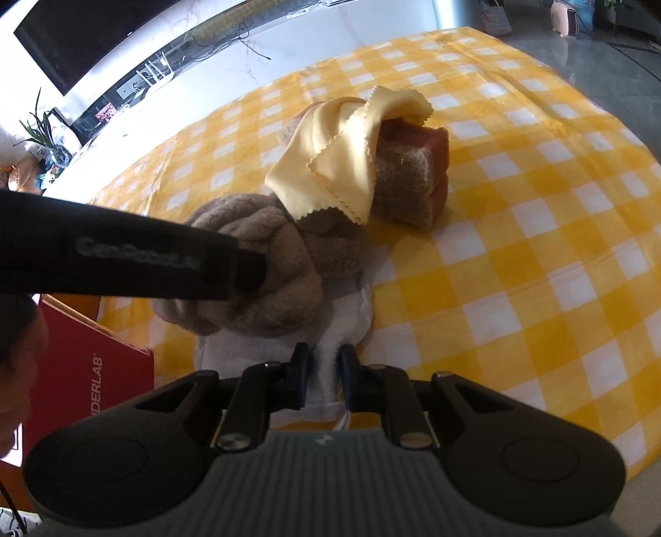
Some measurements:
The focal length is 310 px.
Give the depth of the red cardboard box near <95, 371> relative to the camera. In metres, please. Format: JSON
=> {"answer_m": 0.16}
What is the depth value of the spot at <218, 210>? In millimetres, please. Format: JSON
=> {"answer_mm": 168}
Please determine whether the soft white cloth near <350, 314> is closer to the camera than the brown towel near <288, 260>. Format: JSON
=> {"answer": false}
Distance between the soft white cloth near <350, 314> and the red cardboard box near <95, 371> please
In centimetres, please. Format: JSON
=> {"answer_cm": 18}
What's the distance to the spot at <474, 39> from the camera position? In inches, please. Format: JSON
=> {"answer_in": 13}
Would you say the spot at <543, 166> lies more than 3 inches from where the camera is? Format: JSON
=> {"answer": true}
